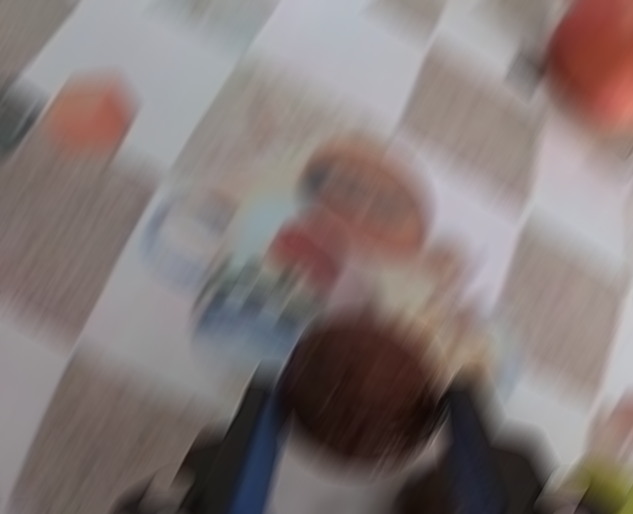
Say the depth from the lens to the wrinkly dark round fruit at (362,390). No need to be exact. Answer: It's roughly 11 centimeters from the lens.
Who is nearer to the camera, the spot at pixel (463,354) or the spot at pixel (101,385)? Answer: The spot at pixel (101,385), I think.
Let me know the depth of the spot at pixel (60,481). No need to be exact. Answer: Approximately 14 centimeters.
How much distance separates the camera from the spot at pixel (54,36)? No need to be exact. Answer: 17 centimeters from the camera.
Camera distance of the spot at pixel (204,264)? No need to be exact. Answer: It's 17 centimeters away.
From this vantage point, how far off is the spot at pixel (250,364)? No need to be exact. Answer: Maybe 17 centimeters.
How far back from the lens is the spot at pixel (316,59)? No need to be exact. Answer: Roughly 21 centimeters.
